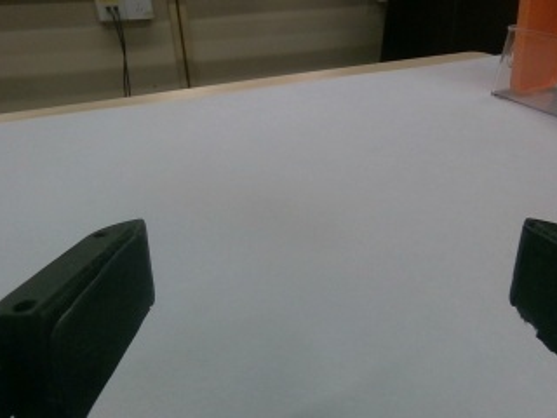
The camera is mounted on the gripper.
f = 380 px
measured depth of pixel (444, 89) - 44.4 centimeters
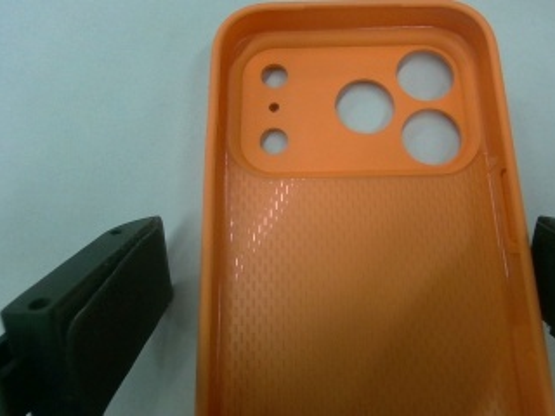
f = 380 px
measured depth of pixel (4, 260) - 10.4 centimeters
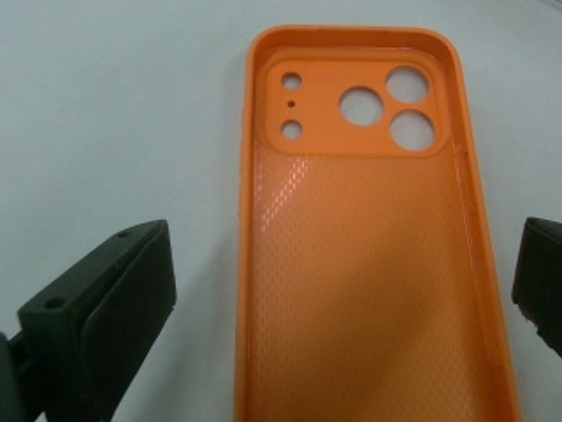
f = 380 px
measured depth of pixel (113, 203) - 12.9 centimeters
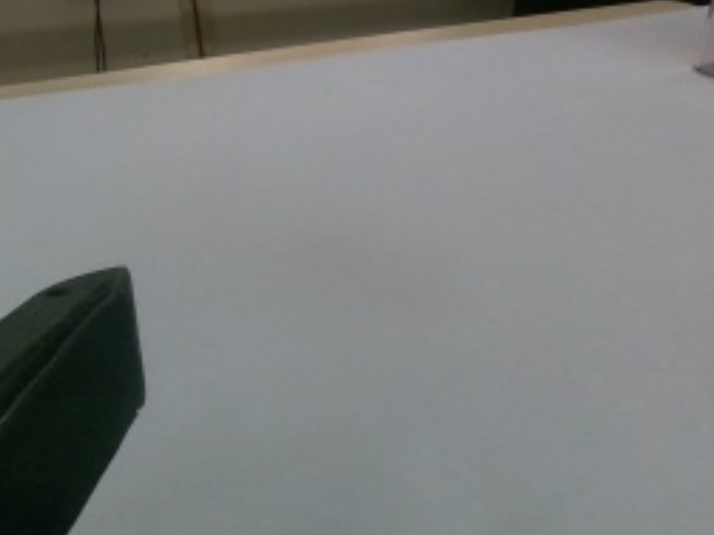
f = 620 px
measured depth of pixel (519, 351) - 20.8 centimeters
